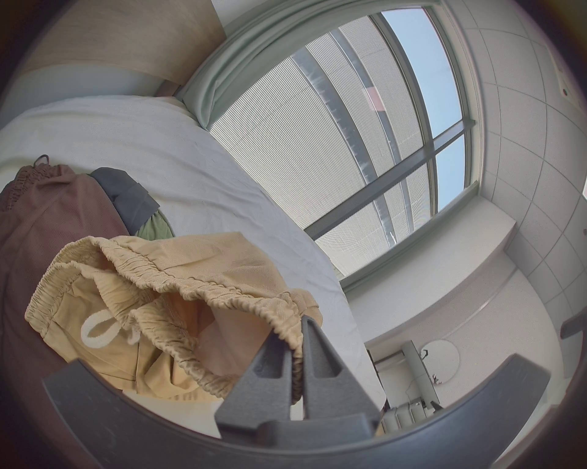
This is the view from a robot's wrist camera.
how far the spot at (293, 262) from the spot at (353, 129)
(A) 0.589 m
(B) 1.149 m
(B) 1.149 m
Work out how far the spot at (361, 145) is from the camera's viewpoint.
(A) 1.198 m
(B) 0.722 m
(A) 1.198 m
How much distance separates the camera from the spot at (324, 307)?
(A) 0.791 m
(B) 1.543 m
(A) 0.791 m
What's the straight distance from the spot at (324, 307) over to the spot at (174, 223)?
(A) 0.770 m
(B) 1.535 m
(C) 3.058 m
(A) 0.770 m
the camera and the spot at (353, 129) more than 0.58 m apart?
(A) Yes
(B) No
(A) Yes
